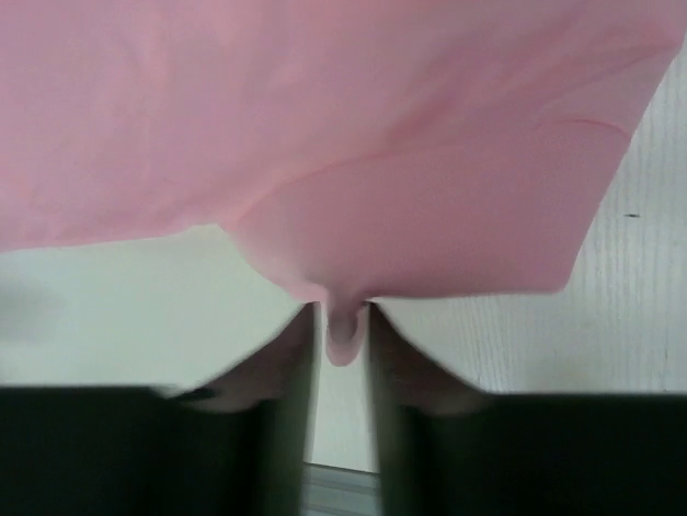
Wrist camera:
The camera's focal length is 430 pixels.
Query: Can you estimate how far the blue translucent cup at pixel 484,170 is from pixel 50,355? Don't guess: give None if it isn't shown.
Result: None
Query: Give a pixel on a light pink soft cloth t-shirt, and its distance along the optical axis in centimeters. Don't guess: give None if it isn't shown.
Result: 353,126, 22.7 cm
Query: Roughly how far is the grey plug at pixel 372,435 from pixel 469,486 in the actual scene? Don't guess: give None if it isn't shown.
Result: None
